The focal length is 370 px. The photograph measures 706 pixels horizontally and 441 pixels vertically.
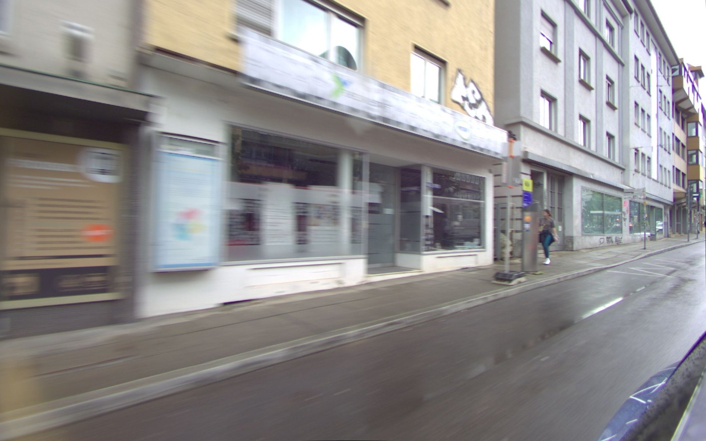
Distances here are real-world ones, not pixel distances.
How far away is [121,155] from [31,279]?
170 centimetres

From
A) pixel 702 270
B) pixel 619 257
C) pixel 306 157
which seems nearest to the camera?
pixel 306 157

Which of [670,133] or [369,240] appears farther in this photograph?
[670,133]

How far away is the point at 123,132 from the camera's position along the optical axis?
15.7 ft

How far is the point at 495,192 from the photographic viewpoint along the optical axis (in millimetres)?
13250

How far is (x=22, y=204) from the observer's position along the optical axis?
4.15m

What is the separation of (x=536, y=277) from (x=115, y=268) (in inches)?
332

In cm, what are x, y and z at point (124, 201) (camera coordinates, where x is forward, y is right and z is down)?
(472, -289, -18)

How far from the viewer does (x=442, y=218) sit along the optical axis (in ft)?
39.2

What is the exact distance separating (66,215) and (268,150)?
311 cm

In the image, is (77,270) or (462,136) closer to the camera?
(77,270)

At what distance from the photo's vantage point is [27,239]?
4.18 meters

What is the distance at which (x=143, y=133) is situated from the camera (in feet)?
15.8

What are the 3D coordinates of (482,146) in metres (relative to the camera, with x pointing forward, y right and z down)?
(9.51, 3.49, -1.76)

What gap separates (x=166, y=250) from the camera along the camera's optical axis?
4933 millimetres

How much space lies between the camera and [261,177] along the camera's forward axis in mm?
6451

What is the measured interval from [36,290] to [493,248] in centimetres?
1059

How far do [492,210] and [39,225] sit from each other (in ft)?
41.7

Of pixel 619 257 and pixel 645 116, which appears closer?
pixel 619 257

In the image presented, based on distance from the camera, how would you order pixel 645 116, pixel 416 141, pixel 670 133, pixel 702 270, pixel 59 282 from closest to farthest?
pixel 59 282, pixel 416 141, pixel 702 270, pixel 645 116, pixel 670 133

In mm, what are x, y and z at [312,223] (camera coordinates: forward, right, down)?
(7697, -756, 155)

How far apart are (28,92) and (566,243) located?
17.3 metres

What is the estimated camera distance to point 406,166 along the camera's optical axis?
32.2 feet
